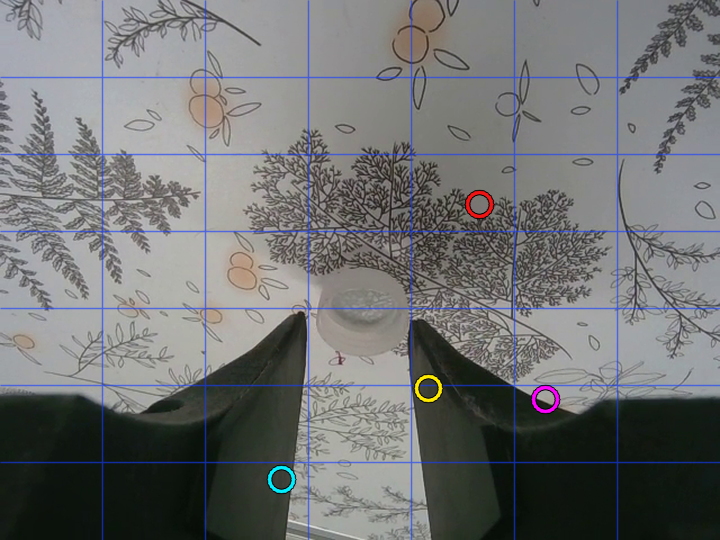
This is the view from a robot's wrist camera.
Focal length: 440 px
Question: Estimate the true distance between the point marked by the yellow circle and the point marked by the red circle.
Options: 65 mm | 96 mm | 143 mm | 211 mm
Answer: 65 mm

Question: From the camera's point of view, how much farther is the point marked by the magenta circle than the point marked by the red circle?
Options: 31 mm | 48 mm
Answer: 48 mm

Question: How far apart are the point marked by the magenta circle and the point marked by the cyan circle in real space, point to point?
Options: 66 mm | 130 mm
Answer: 130 mm

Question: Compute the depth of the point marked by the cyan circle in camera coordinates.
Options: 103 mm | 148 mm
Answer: 103 mm

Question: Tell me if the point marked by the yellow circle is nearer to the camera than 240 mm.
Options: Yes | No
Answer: Yes

